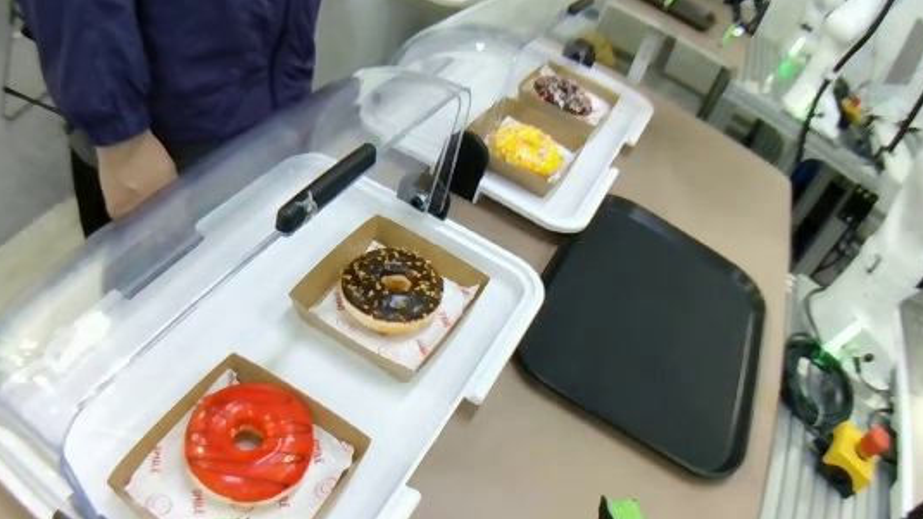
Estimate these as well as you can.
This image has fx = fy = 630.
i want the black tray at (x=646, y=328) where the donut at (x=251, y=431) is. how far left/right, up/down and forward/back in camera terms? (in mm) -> left: 375 mm, down: 78 mm, back: 192 mm
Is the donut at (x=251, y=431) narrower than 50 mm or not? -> no
